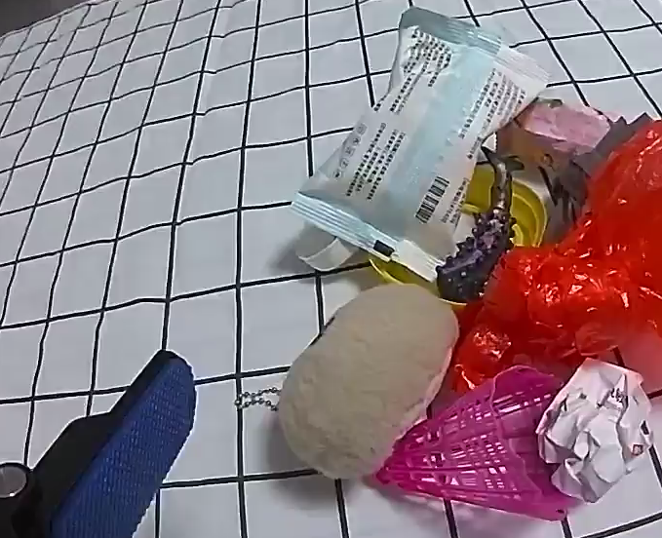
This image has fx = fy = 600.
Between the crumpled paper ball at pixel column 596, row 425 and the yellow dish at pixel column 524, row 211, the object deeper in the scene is the yellow dish.
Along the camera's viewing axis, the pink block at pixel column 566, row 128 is 255 mm out.
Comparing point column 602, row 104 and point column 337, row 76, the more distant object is point column 337, row 76.
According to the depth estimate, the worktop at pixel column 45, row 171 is 381 mm from the camera.
